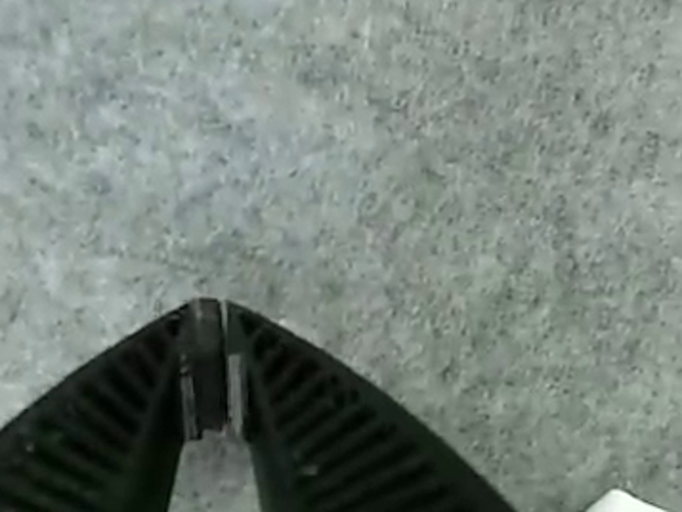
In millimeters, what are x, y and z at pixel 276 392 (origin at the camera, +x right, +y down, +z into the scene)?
(-8, 17, 111)

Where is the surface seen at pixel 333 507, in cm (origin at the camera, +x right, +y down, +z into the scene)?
(-0.1, 2.5, 9.2)

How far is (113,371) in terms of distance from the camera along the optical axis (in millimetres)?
113

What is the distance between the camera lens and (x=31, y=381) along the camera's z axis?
0.154 m

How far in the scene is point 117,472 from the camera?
0.096 m

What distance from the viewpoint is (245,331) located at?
125 millimetres

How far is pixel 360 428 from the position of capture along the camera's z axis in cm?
10.5

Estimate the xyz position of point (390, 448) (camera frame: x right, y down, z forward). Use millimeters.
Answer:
(5, 21, 101)

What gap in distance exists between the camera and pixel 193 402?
122mm

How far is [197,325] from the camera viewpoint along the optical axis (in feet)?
0.410

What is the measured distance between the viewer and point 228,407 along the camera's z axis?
0.125 m

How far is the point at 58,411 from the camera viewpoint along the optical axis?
0.104 meters
